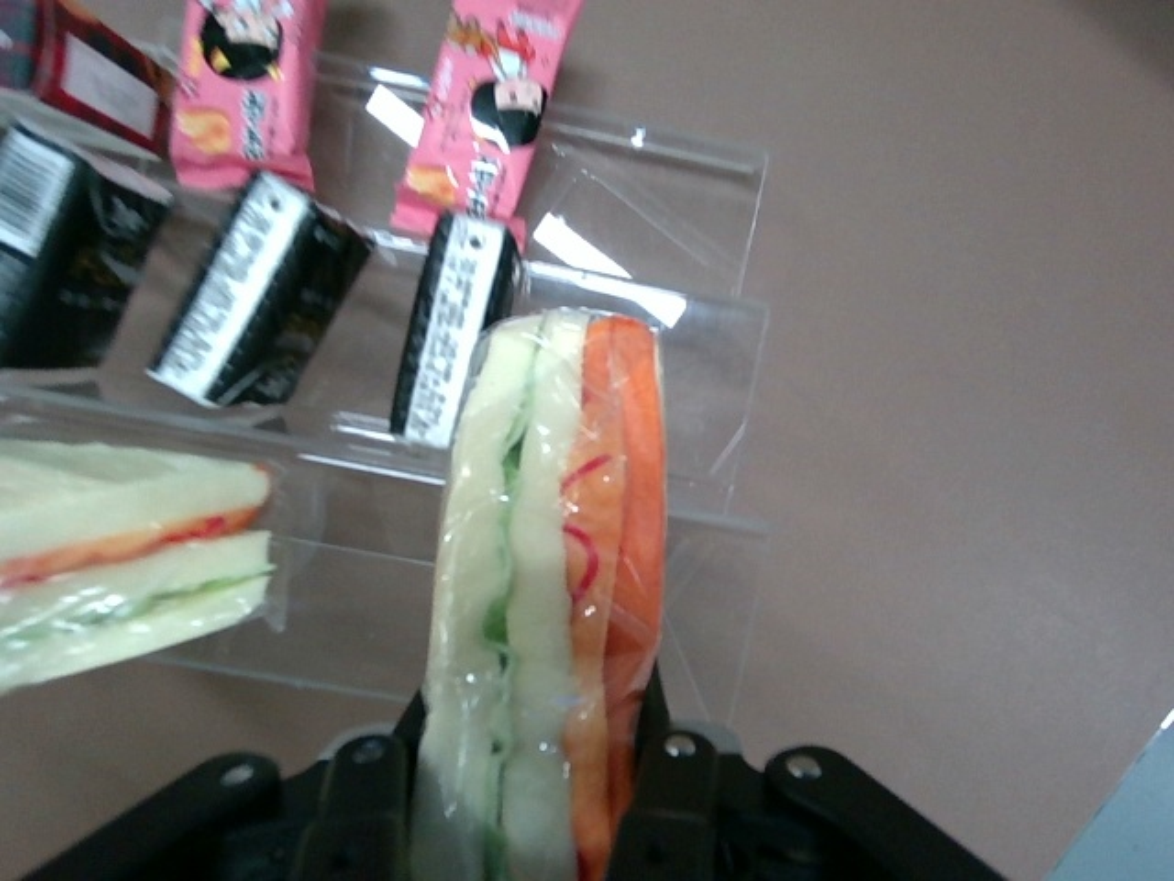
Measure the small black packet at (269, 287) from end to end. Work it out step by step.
Actual span ≈ 7.3 cm
Opposite edges: (205, 404), (316, 204)
Span in the image = √((316 − 205)² + (404 − 204)²) = 229 px
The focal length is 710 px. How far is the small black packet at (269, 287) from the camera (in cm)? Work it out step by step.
Depth = focal length × actual span / span in the image = 710 × 7.3 / 229 = 22.6 cm
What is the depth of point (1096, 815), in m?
0.408
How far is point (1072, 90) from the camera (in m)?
0.379
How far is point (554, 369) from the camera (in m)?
0.146
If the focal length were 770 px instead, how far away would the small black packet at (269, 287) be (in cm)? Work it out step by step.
Depth = focal length × actual span / span in the image = 770 × 7.3 / 229 = 24.5 cm
